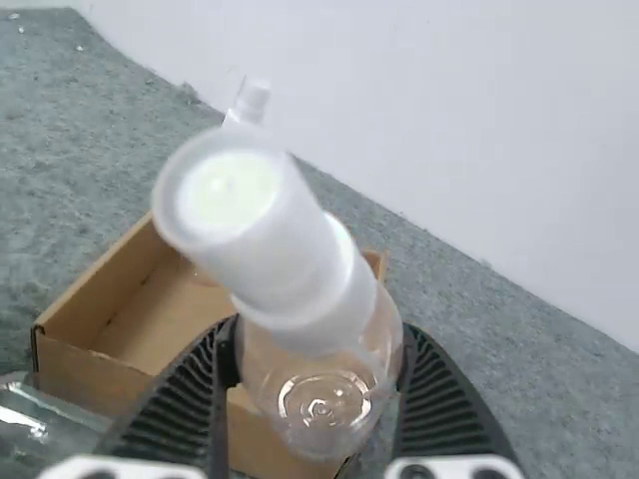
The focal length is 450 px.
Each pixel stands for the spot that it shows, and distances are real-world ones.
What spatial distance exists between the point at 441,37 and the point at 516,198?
16.9 cm

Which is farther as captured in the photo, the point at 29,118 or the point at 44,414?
the point at 29,118

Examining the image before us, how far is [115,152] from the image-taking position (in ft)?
1.385

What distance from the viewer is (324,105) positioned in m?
0.500

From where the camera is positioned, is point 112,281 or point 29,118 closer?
point 112,281

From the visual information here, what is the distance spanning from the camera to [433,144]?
1.520 feet

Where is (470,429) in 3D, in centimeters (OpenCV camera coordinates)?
(2.8, 3.5, 8.3)

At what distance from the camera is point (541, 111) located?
1.322ft

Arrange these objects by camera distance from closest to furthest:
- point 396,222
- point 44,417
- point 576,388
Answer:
point 44,417, point 576,388, point 396,222

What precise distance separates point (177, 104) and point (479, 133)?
13.53 inches

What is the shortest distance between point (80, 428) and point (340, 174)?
375 mm

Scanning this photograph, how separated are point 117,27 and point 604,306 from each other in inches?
25.36

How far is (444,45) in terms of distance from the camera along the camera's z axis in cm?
42.1

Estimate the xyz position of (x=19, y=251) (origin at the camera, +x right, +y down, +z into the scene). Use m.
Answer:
(-0.198, 0.010, 0.303)

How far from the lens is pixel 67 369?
231 millimetres

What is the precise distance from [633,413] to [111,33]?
2.254 ft

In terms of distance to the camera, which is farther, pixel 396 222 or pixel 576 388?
pixel 396 222

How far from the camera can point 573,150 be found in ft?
1.317

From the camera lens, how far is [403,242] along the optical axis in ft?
1.459

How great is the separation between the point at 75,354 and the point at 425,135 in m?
0.370

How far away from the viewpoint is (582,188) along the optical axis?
40.8 cm

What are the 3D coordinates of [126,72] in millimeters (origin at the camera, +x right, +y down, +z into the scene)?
(-233, -203, 558)

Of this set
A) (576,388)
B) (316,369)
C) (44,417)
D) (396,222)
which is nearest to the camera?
(316,369)
